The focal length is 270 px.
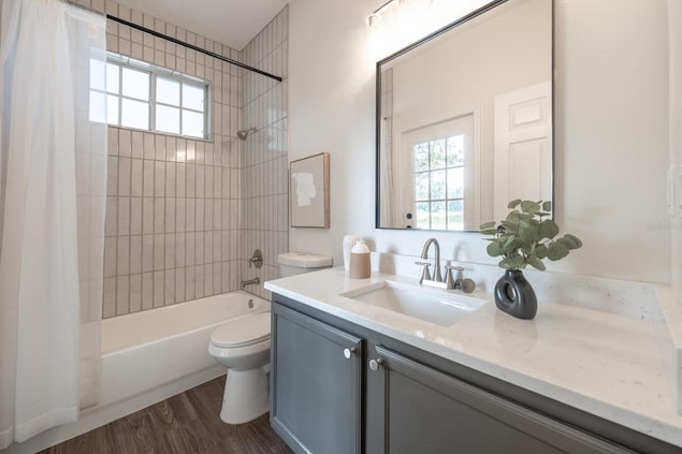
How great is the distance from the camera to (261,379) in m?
1.63

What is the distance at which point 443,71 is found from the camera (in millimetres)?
1208

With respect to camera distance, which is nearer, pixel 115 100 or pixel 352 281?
pixel 352 281

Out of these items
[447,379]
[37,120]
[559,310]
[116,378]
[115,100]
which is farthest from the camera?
[115,100]

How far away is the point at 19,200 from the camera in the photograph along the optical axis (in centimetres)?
120

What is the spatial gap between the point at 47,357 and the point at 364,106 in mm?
2010

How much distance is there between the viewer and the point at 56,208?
127 cm

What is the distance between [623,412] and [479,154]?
35.4 inches

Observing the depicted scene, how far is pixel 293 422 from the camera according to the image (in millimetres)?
1124

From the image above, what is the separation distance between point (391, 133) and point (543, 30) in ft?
2.20

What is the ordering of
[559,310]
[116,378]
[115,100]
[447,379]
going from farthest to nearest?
[115,100]
[116,378]
[559,310]
[447,379]

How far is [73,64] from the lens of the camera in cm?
139

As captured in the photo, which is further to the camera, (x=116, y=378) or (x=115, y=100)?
(x=115, y=100)

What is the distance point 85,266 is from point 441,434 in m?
1.75

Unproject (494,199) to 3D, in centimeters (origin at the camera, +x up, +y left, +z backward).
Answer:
(11, -61, -106)

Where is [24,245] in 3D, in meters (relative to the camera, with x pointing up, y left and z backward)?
(-0.08, 1.42, -1.20)

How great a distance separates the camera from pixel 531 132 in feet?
3.15

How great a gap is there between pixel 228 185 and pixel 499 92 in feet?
7.67

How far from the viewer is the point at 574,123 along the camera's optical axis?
0.88 meters

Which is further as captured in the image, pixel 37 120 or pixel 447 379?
pixel 37 120

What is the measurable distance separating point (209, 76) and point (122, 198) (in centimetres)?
132

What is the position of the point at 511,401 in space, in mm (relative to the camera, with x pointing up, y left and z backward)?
(-367, -358, -563)

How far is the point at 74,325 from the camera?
1318 millimetres
